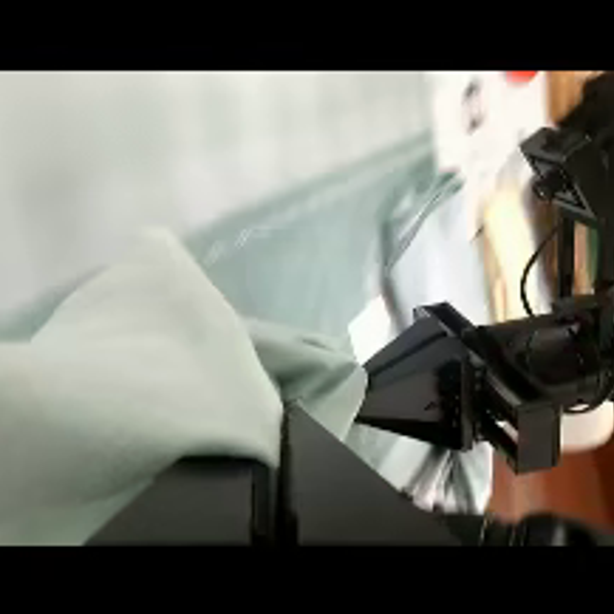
Measured from the camera, the closer of point (488, 185) and point (239, 250) is point (239, 250).
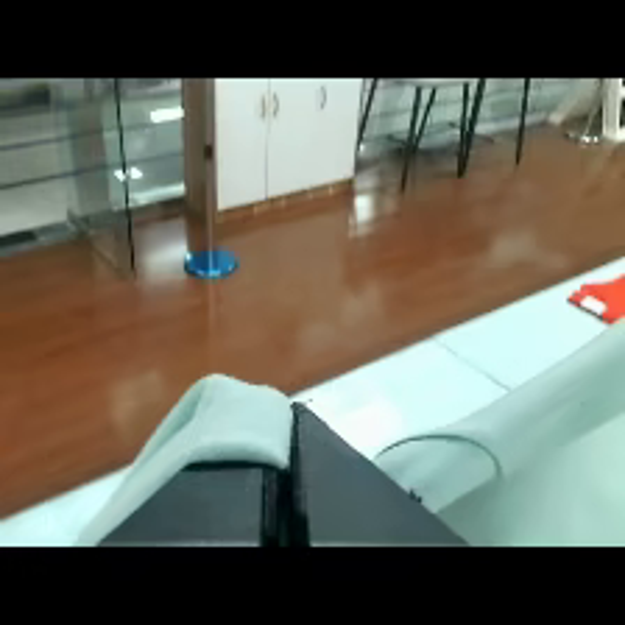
Measured from the camera, the closer of point (62, 520) and point (352, 428) is point (62, 520).
